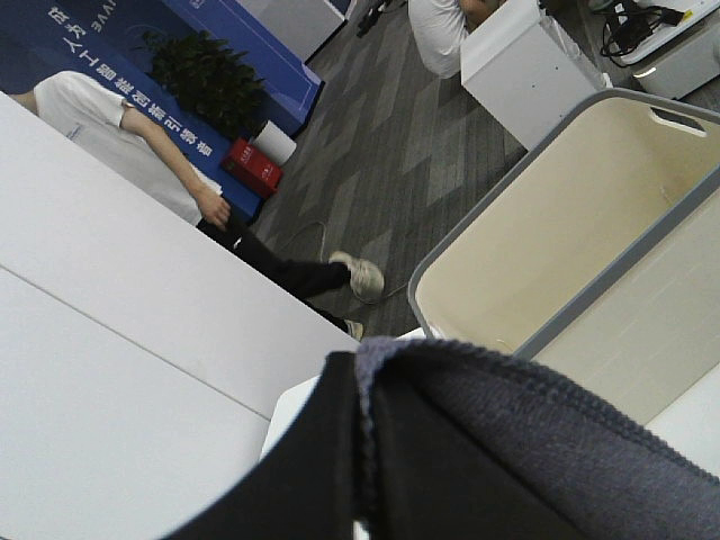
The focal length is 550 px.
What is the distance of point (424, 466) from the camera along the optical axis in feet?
0.246

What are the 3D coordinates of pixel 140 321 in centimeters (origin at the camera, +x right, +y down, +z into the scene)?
(-45.0, 15.7, 115.4)

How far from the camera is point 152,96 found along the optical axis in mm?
4739

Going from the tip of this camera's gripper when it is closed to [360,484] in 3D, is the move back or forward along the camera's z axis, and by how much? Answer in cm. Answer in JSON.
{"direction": "back", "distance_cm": 3.0}

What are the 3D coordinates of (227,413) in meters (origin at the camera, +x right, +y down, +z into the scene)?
(-0.270, 0.350, 1.161)

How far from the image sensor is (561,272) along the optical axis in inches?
30.40

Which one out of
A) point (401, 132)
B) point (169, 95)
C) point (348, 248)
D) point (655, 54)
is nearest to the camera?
point (655, 54)

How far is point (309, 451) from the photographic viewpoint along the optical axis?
0.079 meters

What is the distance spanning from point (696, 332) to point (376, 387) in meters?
0.570

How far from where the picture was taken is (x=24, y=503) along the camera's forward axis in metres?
0.832

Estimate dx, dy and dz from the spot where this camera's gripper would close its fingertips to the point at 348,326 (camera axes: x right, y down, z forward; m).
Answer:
(-0.042, 0.322, 2.289)

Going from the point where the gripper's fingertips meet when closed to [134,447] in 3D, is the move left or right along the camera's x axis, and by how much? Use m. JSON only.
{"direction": "left", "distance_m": 0.396}

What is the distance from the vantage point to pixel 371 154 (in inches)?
141.46

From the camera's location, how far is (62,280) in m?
1.099

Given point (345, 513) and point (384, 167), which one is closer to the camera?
point (345, 513)

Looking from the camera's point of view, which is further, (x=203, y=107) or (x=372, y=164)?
(x=203, y=107)

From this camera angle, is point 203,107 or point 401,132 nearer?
point 401,132

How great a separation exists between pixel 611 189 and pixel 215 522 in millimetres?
774

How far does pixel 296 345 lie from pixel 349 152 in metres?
2.696

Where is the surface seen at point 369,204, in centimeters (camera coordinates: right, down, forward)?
(6.7, -23.6, 316.4)

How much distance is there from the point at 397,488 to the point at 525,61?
6.912 ft

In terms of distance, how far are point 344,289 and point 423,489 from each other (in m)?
2.720

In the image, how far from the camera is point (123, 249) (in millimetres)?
1243

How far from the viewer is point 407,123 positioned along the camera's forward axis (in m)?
3.439

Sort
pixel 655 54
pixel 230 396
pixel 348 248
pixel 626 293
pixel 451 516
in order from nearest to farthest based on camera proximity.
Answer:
pixel 451 516 → pixel 626 293 → pixel 230 396 → pixel 655 54 → pixel 348 248

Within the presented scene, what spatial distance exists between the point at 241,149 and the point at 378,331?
3125mm

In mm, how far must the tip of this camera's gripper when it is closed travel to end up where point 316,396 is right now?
27
